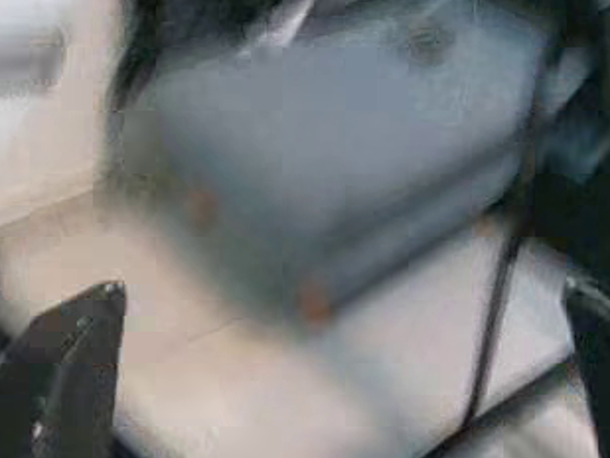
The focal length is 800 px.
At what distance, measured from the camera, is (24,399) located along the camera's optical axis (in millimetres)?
80

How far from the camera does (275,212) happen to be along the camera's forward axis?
92.3cm

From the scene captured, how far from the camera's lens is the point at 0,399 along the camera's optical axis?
3.16 inches

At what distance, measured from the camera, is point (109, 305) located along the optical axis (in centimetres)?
10.4

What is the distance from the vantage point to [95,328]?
0.097 meters

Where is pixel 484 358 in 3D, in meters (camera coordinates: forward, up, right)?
(0.830, -0.133, 0.186)

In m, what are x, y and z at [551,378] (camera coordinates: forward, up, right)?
(0.948, -0.175, 0.292)

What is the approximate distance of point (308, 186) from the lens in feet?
2.976

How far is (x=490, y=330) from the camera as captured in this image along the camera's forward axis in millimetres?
807

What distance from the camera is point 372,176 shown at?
90.6 cm

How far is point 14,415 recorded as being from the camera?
78mm

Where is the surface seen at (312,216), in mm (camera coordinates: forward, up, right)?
(895, 15, 9)
